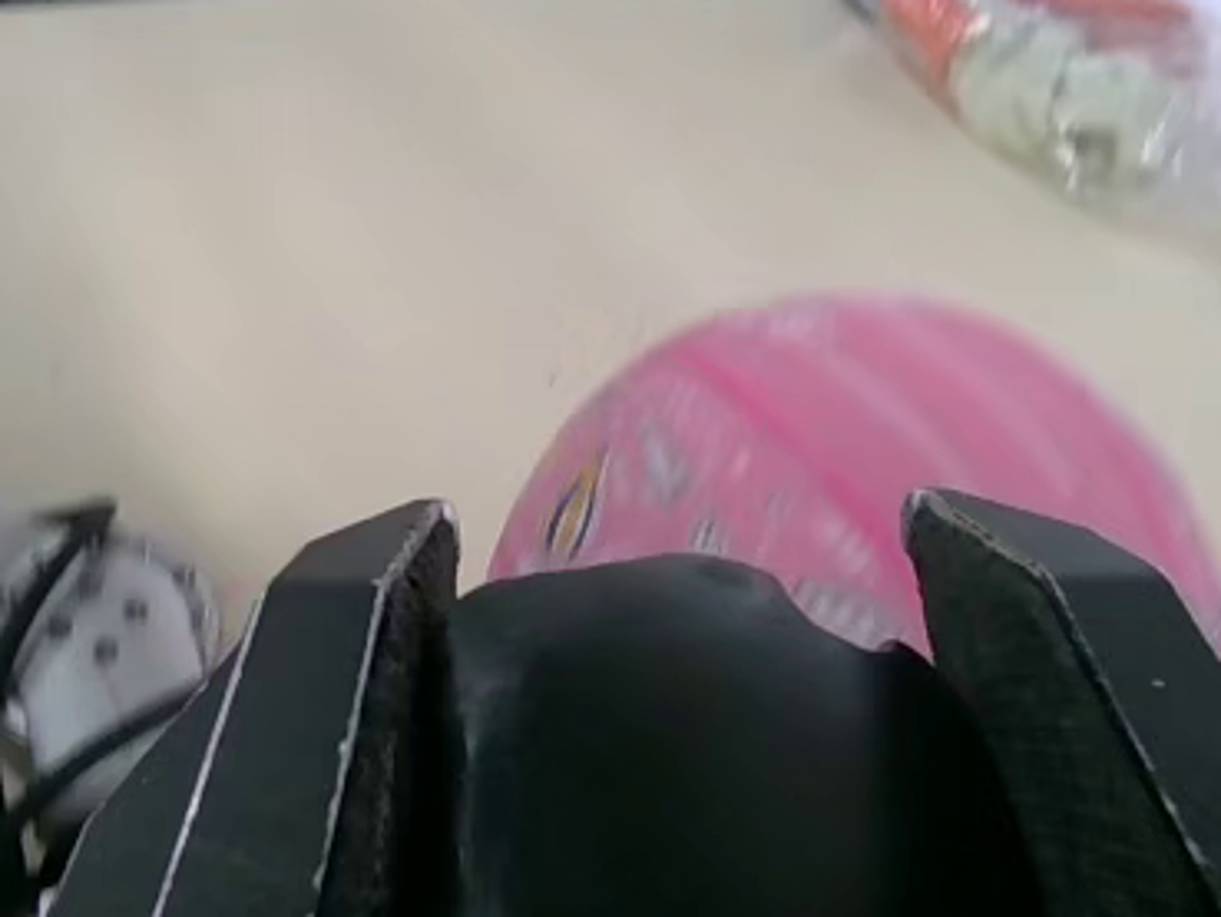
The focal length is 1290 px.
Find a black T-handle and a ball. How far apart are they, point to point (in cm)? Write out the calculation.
Black T-handle: at (696, 882), depth ~ 6.9 cm
Ball: at (871, 448), depth ~ 26.2 cm
Difference across the image ~ 6.1 cm
Depth difference = 26.2 - 6.9 = 19.3 cm
Total distance = sqrt(difference across the image**2 + depth difference**2) = sqrt(6.1**2 + 19.3**2) = 20.2 cm
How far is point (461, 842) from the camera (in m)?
0.071
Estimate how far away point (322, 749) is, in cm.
6.5
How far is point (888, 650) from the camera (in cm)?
8.9
